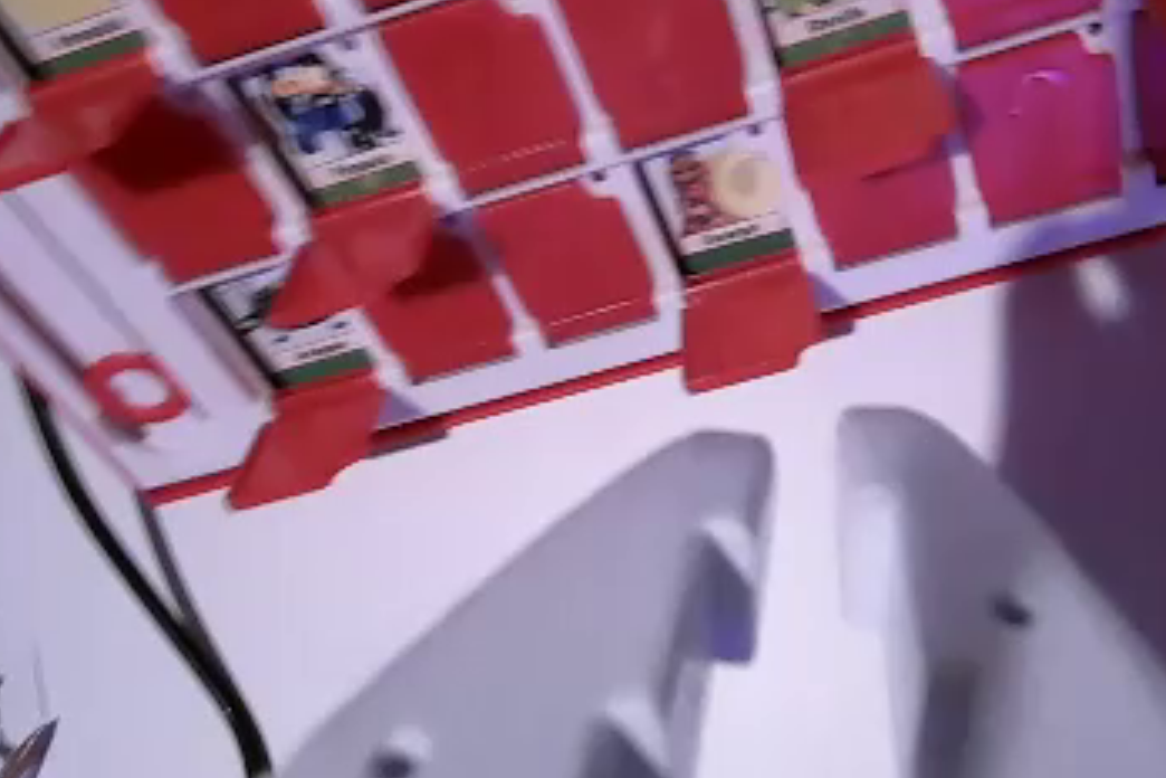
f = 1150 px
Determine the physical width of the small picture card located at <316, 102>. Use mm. 26 millimetres
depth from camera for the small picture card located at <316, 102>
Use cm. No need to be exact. 21 centimetres
